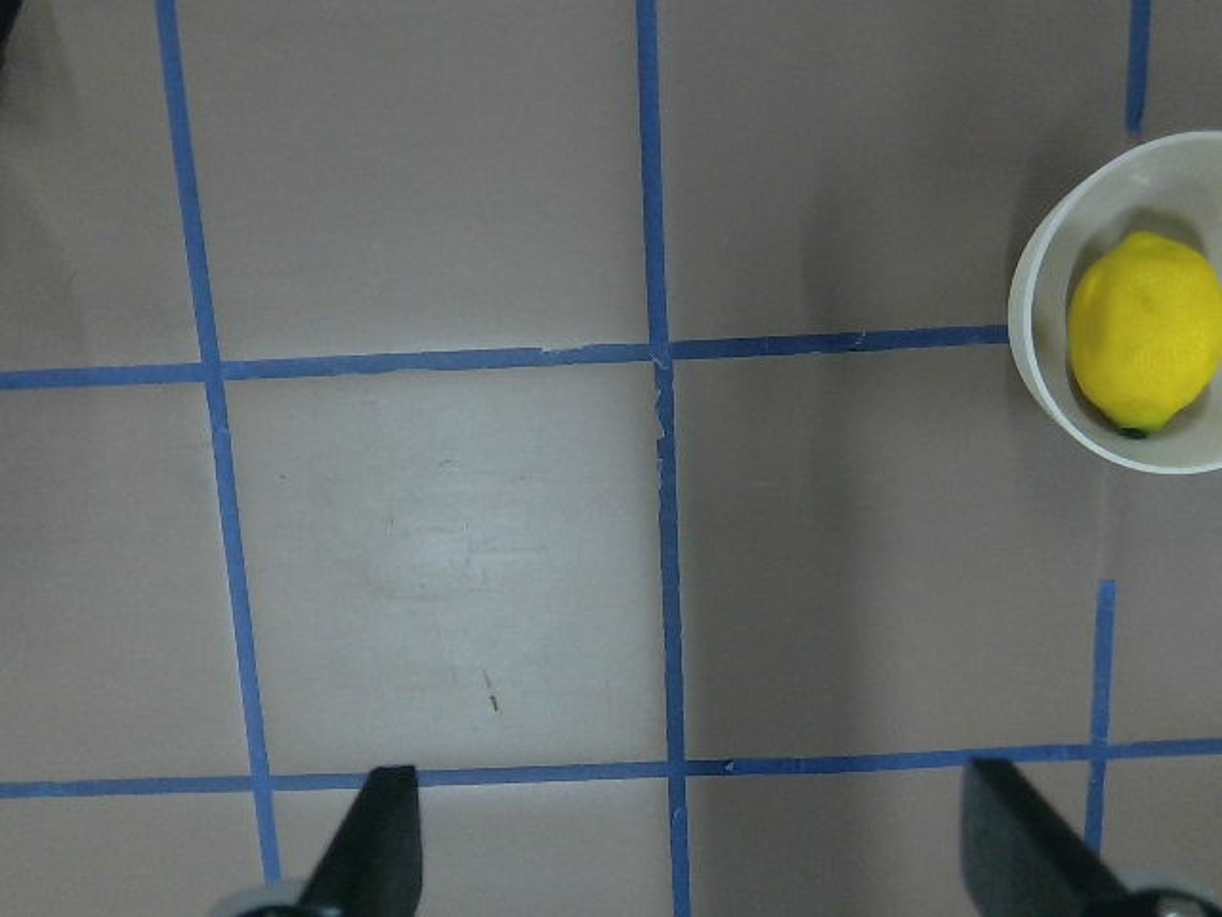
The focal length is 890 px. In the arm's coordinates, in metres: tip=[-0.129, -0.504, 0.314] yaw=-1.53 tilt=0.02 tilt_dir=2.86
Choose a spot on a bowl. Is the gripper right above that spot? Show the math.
Bowl: pixel (1165, 186)
Going straight down, the gripper lands at: (647, 489)
Error right in the picture ≈ 0.253 m
Error up in the picture ≈ 0.148 m
Picture right, in the arm's axes = (cos(yaw), sin(yaw)) = (cos(-1.53), sin(-1.53)) = (0.041, -0.999)
Picture up, in the arm's axes = (-sin(yaw), cos(yaw)) = (0.999, 0.041)
Move = error right × picture right + error up × picture up = 0.253 × (0.041, -0.999) + 0.148 × (0.999, 0.041) = (0.158, -0.247) m
Target = tip + move = (-0.129, -0.504) + (0.158, -0.247) = (0.029, -0.751) m
Distance to move = √(0.158² + (-0.247)²) = 0.293 m
Lined up (within 0.02 m)? 0.293 ≥ 0.02, so no
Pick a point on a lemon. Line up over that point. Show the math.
Lemon: pixel (1148, 300)
Going straight down, the gripper lands at: (647, 489)
Error right in the picture ≈ 0.227 m
Error up in the picture ≈ 0.092 m
Picture right, in the arm's axes = (cos(yaw), sin(yaw)) = (cos(-1.53), sin(-1.53)) = (0.041, -0.999)
Picture up, in the arm's axes = (-sin(yaw), cos(yaw)) = (0.999, 0.041)
Move = error right × picture right + error up × picture up = 0.227 × (0.041, -0.999) + 0.092 × (0.999, 0.041) = (0.101, -0.223) m
Target = tip + move = (-0.129, -0.504) + (0.101, -0.223) = (-0.028, -0.727) m
Distance to move = √(0.101² + (-0.223)²) = 0.245 m
Lined up before the move (within 0.02 m)? 0.245 ≥ 0.02, so no
